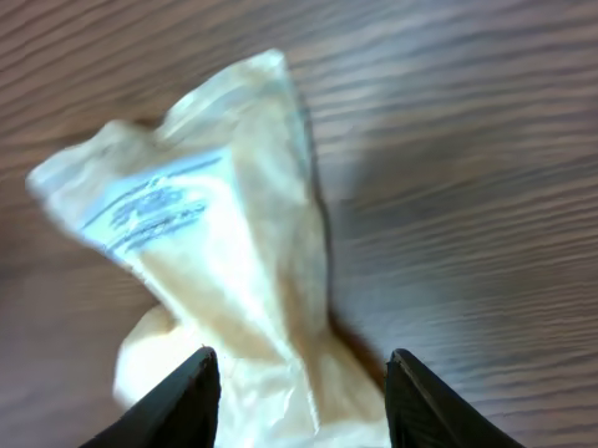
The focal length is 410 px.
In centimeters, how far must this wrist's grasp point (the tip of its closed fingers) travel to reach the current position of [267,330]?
8.7

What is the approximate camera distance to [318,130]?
7.38 inches

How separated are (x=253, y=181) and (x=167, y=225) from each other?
41 millimetres

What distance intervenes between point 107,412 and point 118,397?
1.8 centimetres

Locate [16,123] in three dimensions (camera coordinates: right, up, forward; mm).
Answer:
(-158, 56, 224)

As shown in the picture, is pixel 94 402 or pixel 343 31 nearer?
pixel 343 31

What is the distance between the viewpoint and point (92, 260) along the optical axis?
0.780ft

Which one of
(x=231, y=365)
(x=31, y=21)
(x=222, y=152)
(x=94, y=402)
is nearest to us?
(x=222, y=152)

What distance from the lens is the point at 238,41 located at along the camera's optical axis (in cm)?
18.5

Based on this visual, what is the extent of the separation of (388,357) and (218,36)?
17.9 centimetres

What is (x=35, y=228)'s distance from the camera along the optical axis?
0.791ft

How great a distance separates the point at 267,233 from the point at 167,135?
67mm

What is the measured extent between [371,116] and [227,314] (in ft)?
0.359

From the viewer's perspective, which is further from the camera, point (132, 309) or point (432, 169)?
point (132, 309)

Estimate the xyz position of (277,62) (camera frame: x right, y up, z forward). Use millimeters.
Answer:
(-10, 73, 183)

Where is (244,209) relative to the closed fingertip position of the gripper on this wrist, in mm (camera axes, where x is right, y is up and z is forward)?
(-22, 40, 71)

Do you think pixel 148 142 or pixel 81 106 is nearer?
pixel 148 142

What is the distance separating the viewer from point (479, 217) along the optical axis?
18.2 centimetres

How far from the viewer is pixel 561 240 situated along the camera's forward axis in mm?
176

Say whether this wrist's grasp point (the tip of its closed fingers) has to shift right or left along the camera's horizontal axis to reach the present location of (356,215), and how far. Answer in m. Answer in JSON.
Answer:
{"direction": "right", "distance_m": 0.028}

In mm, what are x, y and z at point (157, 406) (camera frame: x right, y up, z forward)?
(-23, -30, 66)

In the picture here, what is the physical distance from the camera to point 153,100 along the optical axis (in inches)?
7.95

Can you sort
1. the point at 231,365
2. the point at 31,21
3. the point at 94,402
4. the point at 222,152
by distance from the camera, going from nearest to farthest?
the point at 222,152 < the point at 231,365 < the point at 31,21 < the point at 94,402

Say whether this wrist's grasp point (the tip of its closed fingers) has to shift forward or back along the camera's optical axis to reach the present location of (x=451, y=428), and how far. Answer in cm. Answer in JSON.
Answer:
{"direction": "back", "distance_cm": 3.6}

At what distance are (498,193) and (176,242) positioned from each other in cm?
14.2

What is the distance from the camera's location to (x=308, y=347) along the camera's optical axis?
0.618ft

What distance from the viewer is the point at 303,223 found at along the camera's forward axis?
0.616 feet
